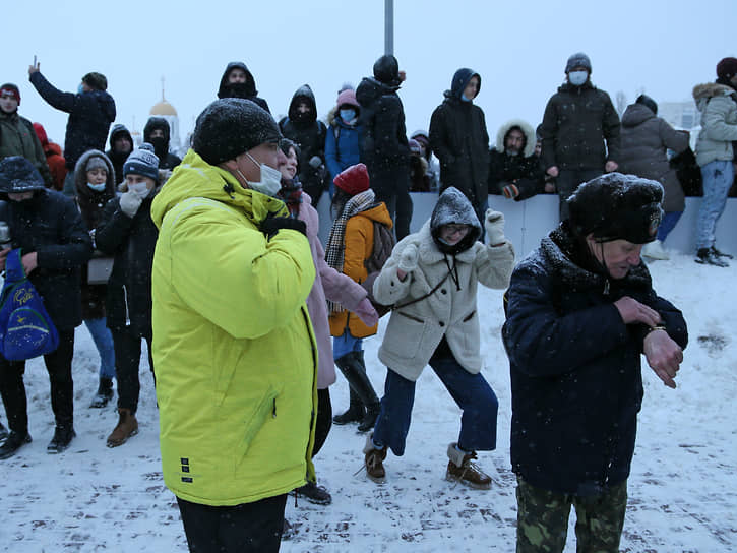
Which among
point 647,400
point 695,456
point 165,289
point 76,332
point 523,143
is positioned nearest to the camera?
point 165,289

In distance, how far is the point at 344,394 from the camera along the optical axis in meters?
6.45

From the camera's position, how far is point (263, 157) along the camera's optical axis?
7.39ft

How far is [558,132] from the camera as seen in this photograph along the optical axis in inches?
335

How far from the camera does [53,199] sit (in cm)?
518

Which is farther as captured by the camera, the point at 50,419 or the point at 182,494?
the point at 50,419

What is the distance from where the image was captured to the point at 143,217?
5212 mm

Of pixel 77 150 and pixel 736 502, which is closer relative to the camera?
pixel 736 502

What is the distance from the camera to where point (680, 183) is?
9.44 m

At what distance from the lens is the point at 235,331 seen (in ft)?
6.34

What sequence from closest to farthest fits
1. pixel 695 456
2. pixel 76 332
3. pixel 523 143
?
pixel 695 456 < pixel 76 332 < pixel 523 143

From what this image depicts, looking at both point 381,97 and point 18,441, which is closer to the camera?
point 18,441

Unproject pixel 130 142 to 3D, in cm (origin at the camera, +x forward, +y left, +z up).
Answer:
(805, 308, 173)

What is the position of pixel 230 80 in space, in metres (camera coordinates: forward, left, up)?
(7.62, 1.70, 2.40)

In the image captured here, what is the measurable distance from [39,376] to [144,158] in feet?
9.99

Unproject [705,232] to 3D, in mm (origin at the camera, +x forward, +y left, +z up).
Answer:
(9008, -4885, 640)

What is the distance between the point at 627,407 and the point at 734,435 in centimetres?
390

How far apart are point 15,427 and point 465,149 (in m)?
5.80

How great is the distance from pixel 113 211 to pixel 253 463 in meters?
3.94

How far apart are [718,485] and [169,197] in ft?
14.5

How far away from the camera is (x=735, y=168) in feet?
30.0

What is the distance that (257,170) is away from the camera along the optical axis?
223cm

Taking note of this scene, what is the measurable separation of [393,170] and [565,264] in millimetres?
5582
